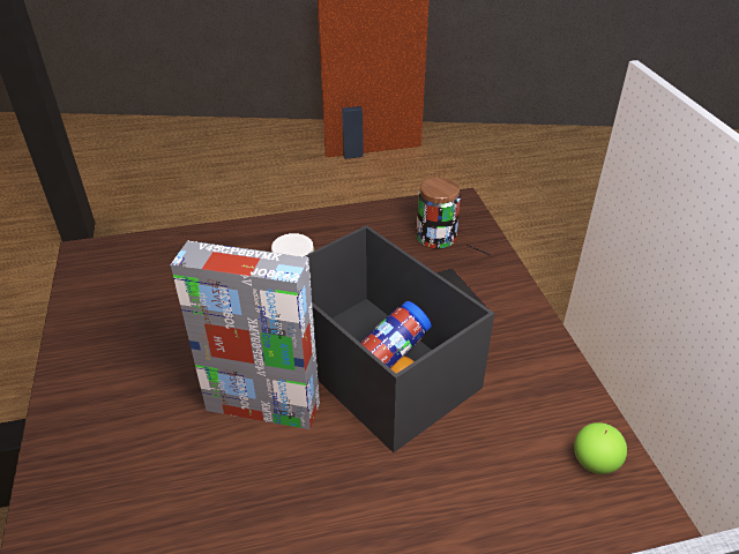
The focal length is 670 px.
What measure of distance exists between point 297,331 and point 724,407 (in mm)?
941

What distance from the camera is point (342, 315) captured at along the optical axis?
1257 millimetres

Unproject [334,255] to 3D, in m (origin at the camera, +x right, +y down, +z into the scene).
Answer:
(-0.061, -0.037, 1.167)

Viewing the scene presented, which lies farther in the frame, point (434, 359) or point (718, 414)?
point (718, 414)

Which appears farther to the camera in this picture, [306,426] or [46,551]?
[306,426]

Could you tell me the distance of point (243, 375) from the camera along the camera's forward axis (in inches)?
39.78

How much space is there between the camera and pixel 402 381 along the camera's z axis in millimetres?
934

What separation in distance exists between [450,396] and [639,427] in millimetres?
850

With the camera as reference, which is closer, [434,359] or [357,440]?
[434,359]

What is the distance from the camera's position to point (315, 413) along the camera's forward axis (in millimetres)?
1081

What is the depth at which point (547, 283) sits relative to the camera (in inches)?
104.34

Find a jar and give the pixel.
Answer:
(397,334)

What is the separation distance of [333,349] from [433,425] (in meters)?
0.202

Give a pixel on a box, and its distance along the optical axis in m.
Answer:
(251, 331), 0.944 m

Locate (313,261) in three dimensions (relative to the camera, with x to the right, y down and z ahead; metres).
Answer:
(-0.094, -0.026, 1.139)

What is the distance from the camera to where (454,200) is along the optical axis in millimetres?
1350

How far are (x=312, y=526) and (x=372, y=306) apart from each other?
0.457m

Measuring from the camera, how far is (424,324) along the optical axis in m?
1.060

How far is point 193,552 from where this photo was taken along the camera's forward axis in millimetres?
906
